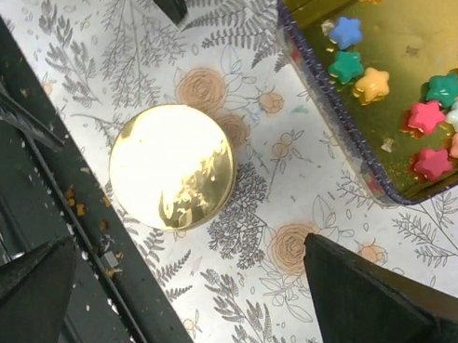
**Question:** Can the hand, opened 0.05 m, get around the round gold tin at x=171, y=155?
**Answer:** no

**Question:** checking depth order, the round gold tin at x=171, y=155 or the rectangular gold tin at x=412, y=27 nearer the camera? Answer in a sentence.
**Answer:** Comparing the round gold tin at x=171, y=155 with the rectangular gold tin at x=412, y=27, the nearer to the camera is the round gold tin.

